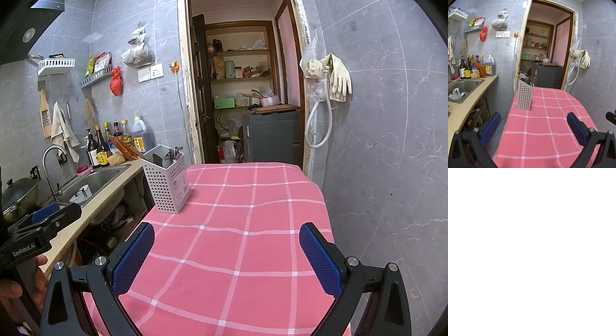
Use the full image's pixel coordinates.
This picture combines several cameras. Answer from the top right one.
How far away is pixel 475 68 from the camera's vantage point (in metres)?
0.692

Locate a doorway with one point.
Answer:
(545,58)

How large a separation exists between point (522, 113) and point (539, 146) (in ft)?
0.640

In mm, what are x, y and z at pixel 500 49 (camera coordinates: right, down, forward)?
(-378, -411, 833)

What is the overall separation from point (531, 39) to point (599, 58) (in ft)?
6.013

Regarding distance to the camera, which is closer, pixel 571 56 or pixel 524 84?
pixel 524 84

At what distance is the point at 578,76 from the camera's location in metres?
0.983

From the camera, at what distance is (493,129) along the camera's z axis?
0.076 metres

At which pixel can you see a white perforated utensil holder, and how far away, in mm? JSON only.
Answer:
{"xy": [524, 97], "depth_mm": 381}

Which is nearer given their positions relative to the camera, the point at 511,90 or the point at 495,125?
the point at 495,125

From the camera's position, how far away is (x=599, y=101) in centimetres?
60.2

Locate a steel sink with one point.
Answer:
(463, 87)

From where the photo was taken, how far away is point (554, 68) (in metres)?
1.421

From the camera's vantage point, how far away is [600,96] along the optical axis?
0.591 meters

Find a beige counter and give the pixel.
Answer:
[457, 113]

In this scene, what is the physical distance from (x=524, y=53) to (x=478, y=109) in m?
1.847

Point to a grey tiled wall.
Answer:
(606, 77)

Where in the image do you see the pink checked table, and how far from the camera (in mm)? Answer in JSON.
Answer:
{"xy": [548, 124], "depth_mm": 322}

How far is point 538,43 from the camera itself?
2074 mm

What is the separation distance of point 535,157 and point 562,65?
5.201 feet

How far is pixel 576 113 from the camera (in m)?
0.404

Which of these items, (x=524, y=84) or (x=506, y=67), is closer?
(x=524, y=84)

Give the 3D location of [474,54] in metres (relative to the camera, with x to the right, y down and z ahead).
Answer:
(-0.733, -0.394, 0.784)
